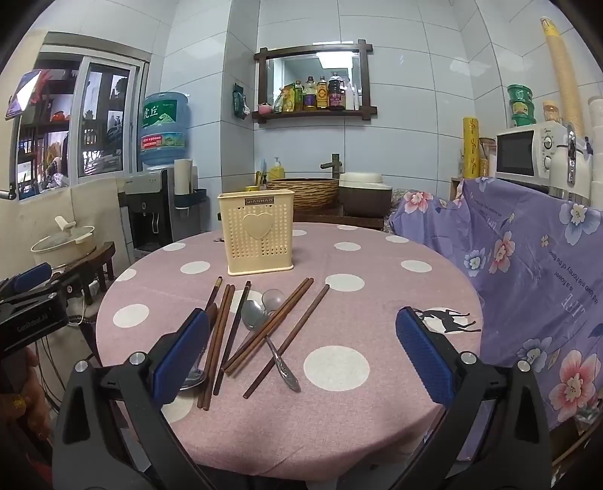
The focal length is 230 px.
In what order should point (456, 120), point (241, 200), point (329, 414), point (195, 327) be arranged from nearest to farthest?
point (195, 327) < point (329, 414) < point (241, 200) < point (456, 120)

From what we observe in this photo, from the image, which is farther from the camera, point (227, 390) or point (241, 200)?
point (241, 200)

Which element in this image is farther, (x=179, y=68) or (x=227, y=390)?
(x=179, y=68)

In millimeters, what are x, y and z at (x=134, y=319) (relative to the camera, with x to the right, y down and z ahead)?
(-262, 119, 278)

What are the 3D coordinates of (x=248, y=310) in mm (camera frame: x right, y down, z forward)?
(-73, 92, 301)

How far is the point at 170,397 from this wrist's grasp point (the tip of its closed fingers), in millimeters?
87

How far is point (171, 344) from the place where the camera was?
0.235 feet

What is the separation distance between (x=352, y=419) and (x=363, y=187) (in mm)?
844

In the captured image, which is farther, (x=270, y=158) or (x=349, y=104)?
(x=270, y=158)

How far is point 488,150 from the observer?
872 mm

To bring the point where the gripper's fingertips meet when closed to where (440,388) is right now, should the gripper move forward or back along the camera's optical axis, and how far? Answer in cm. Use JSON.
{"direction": "back", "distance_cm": 7.0}

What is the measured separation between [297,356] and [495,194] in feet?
3.286

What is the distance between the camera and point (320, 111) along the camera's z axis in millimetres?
1189

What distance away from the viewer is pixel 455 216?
2.810 ft

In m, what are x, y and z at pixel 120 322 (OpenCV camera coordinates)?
(-0.284, 0.124, 0.265)

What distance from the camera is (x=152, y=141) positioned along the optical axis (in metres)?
0.878

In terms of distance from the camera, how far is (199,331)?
0.300 ft

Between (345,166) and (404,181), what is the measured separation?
37.8cm

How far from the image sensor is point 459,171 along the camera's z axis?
1.162m

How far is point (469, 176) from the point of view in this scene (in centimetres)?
98.7

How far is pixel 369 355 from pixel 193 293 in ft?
0.986

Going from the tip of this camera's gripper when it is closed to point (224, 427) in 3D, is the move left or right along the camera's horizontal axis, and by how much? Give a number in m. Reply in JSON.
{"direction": "left", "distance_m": 0.069}

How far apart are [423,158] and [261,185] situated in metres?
1.012

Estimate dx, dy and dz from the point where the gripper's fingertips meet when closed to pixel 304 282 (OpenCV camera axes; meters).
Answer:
(0.003, 0.032, 0.273)

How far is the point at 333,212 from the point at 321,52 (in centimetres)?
110.0

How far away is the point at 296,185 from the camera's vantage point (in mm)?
1013

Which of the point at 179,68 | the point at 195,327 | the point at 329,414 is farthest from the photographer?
the point at 179,68
